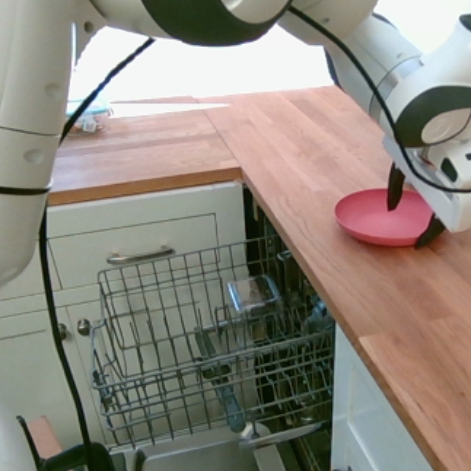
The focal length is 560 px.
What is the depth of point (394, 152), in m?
0.849
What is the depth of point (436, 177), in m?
0.776
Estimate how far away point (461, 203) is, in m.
0.731
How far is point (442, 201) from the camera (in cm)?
77.5
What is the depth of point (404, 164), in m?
0.833
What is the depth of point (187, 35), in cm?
30.6
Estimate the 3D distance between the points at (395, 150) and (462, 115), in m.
0.208
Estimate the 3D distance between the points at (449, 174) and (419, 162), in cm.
8.8
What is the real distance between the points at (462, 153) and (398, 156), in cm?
13.9
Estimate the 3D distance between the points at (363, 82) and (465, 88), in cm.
11.4
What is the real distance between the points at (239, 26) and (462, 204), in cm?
49.8
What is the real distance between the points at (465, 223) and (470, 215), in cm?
1.5
